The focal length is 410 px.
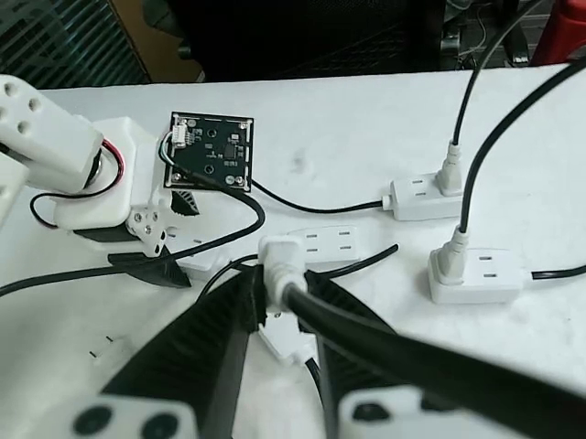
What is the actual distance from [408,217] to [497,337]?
9.3cm

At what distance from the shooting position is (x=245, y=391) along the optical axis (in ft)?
0.79

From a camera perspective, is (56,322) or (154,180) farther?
(56,322)

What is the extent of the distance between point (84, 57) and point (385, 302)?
92.5 centimetres

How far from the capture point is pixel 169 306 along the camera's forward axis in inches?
11.24

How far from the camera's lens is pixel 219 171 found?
0.768ft

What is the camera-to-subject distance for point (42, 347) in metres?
0.28

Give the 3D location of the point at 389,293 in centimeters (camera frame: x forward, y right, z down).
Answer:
(26.3, 6.4, 5.1)

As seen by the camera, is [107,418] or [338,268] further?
[338,268]

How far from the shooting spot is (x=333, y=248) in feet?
0.94

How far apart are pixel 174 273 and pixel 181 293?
0.02 m

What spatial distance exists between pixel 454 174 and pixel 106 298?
0.839 ft

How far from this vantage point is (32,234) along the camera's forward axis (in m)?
0.36

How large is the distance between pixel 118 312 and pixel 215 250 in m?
0.08

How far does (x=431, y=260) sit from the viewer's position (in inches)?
9.99

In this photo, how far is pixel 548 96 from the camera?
34.9cm

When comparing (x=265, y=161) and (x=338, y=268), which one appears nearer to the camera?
(x=338, y=268)

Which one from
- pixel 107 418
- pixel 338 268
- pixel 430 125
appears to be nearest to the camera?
pixel 107 418

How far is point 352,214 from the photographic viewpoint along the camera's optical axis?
307mm

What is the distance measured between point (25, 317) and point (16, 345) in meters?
0.02

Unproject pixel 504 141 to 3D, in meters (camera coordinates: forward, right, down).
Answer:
(0.326, 0.169, -0.056)

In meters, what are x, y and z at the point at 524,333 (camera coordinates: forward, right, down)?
(0.236, 0.133, 0.068)

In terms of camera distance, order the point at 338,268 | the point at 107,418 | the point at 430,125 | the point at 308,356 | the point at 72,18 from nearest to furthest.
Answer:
the point at 107,418, the point at 308,356, the point at 338,268, the point at 430,125, the point at 72,18
